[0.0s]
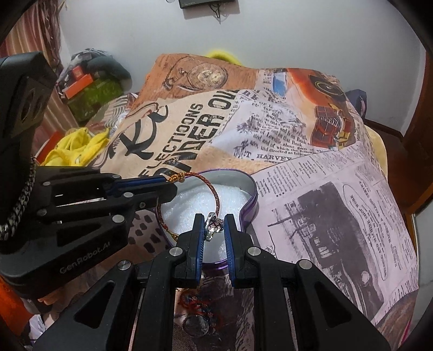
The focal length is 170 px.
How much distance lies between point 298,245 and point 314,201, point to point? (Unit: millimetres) 55
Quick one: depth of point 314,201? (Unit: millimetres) 157
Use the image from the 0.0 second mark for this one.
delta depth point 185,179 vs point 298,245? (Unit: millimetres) 43
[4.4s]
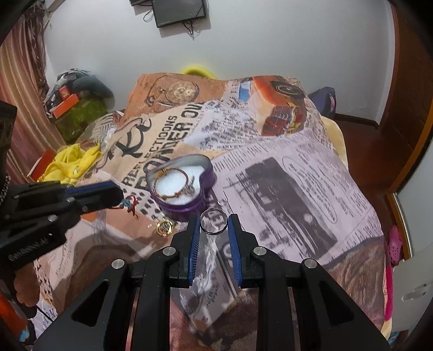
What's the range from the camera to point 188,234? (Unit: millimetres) 93
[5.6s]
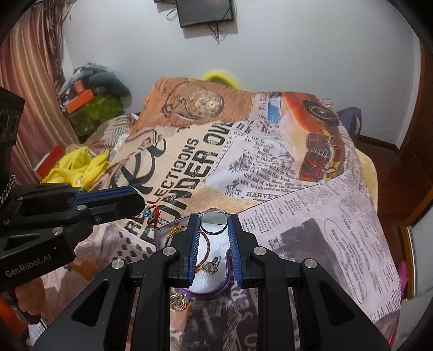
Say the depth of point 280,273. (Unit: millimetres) 60
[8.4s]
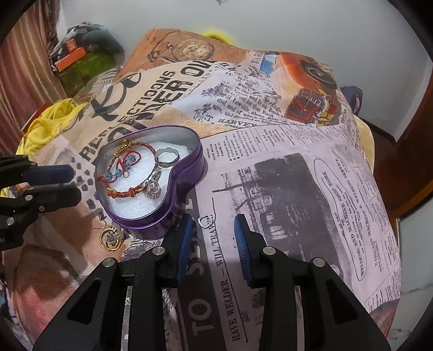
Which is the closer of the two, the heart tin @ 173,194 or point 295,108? heart tin @ 173,194
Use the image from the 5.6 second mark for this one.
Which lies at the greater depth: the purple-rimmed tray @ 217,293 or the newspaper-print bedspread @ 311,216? newspaper-print bedspread
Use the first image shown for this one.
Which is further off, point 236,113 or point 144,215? point 236,113
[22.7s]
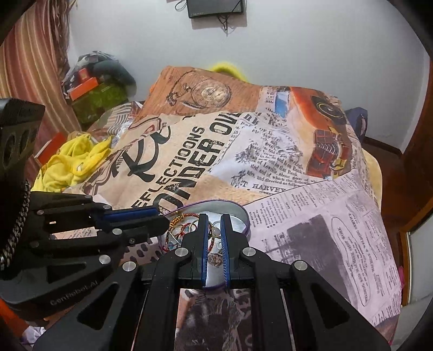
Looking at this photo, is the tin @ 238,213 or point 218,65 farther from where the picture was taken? point 218,65
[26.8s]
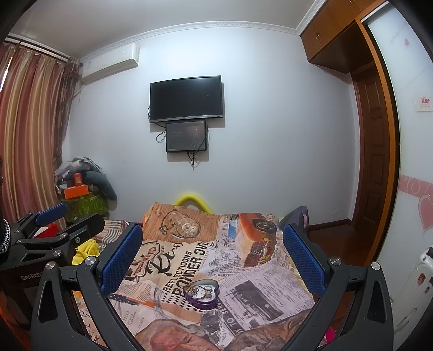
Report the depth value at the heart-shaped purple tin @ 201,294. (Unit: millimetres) 372
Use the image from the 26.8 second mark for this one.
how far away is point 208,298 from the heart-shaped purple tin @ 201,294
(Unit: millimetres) 28
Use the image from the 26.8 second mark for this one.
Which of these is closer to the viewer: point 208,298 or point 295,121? point 208,298
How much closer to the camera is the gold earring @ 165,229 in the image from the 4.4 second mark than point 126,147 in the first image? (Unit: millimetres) 35
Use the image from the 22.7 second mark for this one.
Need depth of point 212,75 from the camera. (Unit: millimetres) 548
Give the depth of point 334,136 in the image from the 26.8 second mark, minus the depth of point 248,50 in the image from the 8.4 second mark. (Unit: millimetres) 971
